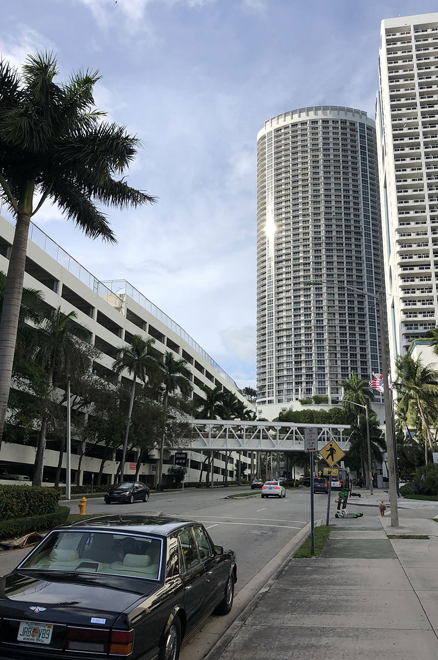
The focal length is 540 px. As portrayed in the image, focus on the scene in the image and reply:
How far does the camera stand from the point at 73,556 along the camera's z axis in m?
4.97

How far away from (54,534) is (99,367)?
5007 centimetres

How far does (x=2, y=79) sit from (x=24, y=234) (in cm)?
448

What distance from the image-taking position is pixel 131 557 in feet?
16.3

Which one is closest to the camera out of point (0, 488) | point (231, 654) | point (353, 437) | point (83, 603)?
point (83, 603)

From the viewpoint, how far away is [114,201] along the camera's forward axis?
18.2 meters

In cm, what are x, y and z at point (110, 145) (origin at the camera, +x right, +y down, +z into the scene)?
(-329, -558, 1627)

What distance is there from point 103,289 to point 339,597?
49588 millimetres

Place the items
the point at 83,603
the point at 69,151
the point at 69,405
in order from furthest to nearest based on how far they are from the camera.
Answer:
the point at 69,405 → the point at 69,151 → the point at 83,603

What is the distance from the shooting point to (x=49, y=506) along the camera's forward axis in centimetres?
1520

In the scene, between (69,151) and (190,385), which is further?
(190,385)

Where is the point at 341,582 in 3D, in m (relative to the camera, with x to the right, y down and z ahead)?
(2.05, 4.23, 9.01)

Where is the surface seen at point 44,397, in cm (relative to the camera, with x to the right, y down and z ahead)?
(-1091, 421, 3366)

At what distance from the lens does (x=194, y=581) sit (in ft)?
17.9

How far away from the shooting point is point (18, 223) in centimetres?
1641

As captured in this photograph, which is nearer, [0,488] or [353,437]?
[0,488]

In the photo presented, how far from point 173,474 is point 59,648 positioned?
65.1 m

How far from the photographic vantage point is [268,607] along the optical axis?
7.47m

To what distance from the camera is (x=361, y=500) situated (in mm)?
38188

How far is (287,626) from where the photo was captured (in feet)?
21.3

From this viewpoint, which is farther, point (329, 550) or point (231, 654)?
point (329, 550)

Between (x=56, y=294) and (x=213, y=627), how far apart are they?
4134cm

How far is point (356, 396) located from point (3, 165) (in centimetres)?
6905
